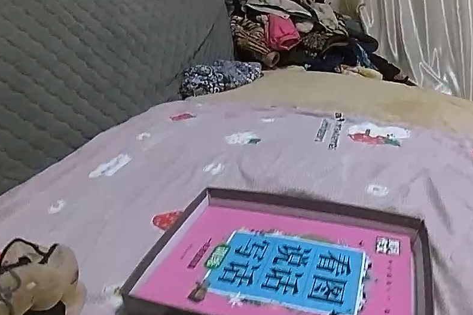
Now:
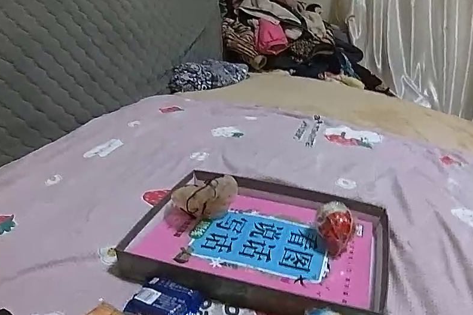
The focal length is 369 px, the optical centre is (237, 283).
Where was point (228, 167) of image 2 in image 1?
[245, 179]
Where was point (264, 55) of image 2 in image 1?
[276, 52]
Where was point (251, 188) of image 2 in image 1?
[272, 204]
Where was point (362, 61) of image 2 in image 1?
[377, 51]
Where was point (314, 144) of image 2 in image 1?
[338, 146]
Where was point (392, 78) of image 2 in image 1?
[410, 65]
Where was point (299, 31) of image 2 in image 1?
[310, 24]
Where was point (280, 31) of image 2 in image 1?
[291, 26]
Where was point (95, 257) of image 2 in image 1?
[100, 299]
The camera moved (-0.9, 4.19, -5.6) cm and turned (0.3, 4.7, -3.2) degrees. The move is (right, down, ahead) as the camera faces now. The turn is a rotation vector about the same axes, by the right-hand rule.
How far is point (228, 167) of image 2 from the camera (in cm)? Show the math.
Match in image 1: (245, 179)
Lens distortion: too large to triangulate
Estimated depth ≈ 61.9 cm
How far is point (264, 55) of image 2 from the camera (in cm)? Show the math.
Match in image 1: (276, 52)
Lens distortion: too large to triangulate
Estimated depth ≈ 156.5 cm
